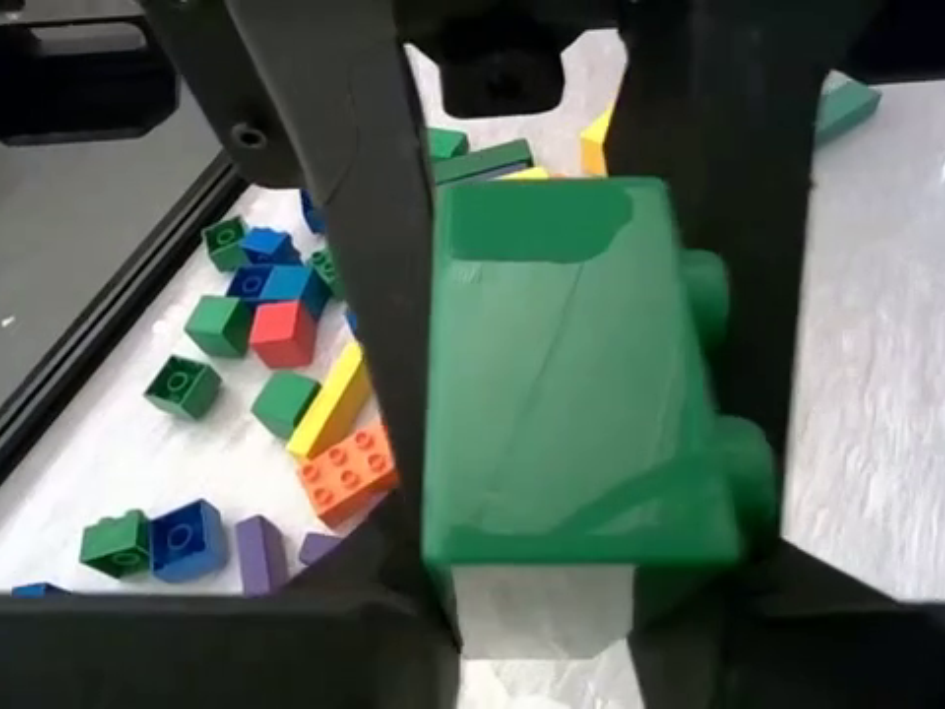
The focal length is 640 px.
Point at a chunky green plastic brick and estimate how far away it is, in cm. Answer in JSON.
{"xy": [117, 538], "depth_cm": 32.7}
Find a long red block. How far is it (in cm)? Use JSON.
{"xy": [282, 333], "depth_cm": 38.9}
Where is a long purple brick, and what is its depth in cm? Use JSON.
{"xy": [260, 544], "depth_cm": 31.7}
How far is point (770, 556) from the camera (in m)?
0.065
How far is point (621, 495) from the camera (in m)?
0.050
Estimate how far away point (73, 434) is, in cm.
41.6
